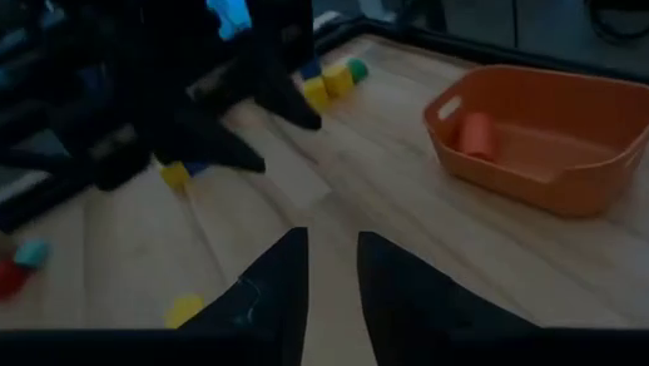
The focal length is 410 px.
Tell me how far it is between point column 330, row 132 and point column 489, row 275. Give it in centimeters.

26.9

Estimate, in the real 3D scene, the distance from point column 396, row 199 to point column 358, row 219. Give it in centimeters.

4.0

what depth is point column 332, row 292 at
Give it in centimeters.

32.6

